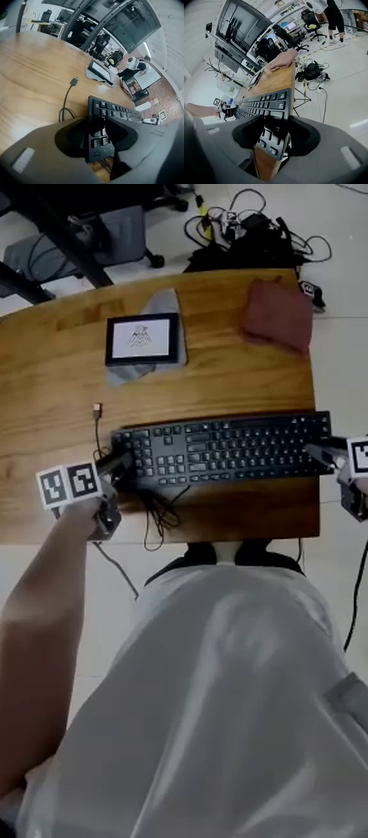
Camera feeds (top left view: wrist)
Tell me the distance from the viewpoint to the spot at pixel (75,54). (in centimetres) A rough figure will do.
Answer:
Approx. 25 cm.
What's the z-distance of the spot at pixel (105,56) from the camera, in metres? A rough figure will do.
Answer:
Approx. 1.55 m.
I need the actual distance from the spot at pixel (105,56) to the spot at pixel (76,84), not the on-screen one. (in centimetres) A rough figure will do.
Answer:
Approx. 187 cm.
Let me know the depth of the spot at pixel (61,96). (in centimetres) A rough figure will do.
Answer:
Approx. 11 cm.
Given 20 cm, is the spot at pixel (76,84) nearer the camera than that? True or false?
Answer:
True.
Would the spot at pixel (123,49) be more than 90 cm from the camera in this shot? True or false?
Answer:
True.
